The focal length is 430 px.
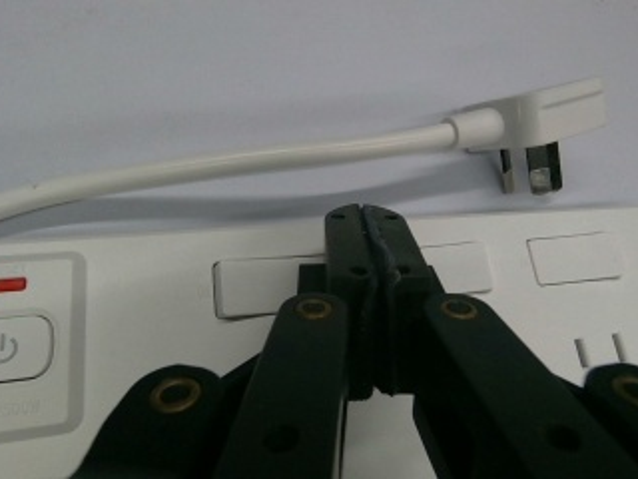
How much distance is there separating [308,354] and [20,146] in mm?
121

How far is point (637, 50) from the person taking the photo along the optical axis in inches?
7.46

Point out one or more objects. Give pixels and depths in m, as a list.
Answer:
- flat plug (537, 120): 0.126 m
- power button (2, 350): 0.092 m
- small red indicator (8, 286): 0.096 m

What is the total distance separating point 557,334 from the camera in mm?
116

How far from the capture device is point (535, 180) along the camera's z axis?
0.141 meters

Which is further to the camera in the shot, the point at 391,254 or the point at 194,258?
the point at 194,258

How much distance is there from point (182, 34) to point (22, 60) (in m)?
0.051

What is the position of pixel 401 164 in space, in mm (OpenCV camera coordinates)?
(29, -26, 152)

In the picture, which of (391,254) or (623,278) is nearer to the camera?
(391,254)

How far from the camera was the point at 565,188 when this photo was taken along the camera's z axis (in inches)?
6.32

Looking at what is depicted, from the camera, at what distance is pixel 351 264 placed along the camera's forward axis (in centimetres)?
8.3

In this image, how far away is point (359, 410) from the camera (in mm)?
101

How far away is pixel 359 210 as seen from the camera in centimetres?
10.8

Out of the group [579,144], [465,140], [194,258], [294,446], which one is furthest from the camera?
[579,144]

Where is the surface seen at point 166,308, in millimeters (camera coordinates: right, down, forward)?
(-35, 16, 102)

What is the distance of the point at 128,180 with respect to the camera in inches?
4.75

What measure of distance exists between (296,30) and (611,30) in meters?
0.144

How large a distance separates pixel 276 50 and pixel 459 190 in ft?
0.273
